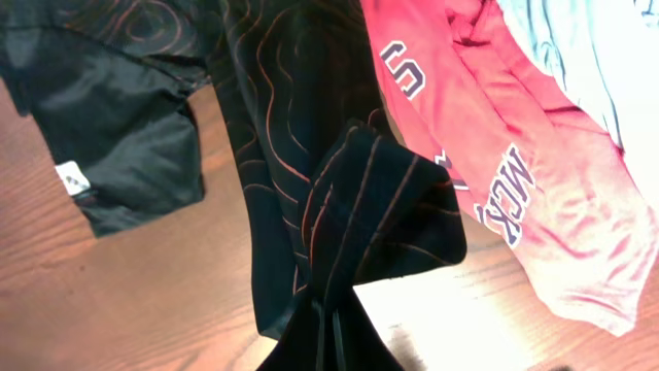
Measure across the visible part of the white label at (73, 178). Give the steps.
Actual span ≈ 3.8 cm
Endpoints: (65, 163), (81, 192)
Apparent span = sqrt((81 - 65)^2 + (192 - 163)^2) = 33 px
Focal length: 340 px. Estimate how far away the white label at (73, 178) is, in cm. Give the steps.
Distance from the camera = focal length * actual span / apparent span = 340 * 3.8 / 33 = 39.2 cm
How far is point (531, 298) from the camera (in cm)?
35.6
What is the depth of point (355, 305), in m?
0.08
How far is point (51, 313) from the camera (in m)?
0.43
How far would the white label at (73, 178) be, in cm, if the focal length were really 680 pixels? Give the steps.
Distance from the camera = focal length * actual span / apparent span = 680 * 3.8 / 33 = 78.3 cm
